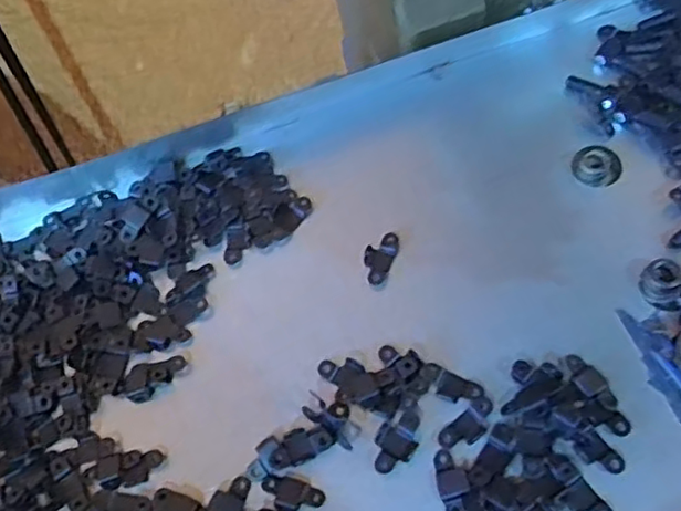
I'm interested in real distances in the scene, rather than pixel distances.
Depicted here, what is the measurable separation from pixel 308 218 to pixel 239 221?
44mm

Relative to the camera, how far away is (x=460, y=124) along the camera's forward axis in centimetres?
46.2

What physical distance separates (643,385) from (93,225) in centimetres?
34.4

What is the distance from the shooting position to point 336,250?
0.44 meters

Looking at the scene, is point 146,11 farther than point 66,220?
Yes

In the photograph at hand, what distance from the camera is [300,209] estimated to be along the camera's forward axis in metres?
0.45

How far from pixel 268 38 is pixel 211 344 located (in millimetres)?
941

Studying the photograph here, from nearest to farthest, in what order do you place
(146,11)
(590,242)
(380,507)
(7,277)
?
(380,507) < (590,242) < (7,277) < (146,11)

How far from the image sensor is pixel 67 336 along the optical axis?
42.7cm

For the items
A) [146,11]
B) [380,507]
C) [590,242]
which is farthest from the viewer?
[146,11]

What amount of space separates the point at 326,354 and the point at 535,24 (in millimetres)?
266

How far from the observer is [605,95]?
446mm

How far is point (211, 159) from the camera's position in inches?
18.55

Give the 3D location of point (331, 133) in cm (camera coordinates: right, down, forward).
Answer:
(-0.6, -8.0, 46.9)

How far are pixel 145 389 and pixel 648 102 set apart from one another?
1.146 feet

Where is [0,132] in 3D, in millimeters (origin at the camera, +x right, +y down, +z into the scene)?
(-616, -223, 1291)

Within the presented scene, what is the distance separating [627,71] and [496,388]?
0.748ft

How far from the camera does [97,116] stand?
130.6 centimetres

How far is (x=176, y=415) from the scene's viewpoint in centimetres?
40.5

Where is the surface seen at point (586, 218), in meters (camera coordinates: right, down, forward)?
(0.145, -0.022, 0.421)

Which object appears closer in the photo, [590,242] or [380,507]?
[380,507]

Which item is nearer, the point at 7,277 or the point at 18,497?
the point at 18,497

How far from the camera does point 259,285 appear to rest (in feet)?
1.43
